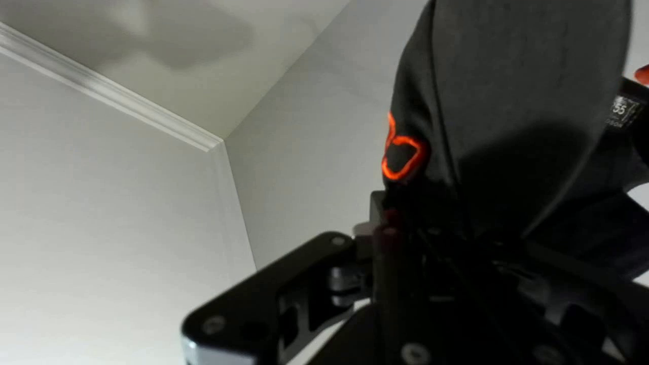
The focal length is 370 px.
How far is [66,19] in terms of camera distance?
1082 millimetres

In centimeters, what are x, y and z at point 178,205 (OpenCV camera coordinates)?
(-45.3, 6.8, 113.0)

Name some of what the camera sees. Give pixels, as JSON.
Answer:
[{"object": "label", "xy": [622, 113]}]

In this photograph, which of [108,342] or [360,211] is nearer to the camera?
[108,342]

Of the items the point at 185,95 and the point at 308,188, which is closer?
the point at 308,188

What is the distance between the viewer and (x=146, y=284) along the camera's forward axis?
88.1 centimetres

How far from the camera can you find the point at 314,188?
1108mm

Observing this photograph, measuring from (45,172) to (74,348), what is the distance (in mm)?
441

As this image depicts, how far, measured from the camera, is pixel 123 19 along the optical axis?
1.125 metres

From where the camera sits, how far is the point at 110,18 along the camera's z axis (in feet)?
3.655

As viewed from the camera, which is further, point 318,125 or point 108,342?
point 318,125

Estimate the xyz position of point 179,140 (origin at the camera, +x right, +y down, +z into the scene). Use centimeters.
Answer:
(-54.3, -15.7, 136.8)

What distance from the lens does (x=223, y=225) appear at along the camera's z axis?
1.222m

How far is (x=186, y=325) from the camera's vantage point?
0.083 m

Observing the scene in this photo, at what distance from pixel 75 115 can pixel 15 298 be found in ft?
1.962

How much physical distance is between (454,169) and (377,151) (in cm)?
86.4

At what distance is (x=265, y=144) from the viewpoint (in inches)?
53.33

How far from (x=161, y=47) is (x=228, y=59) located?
0.219m
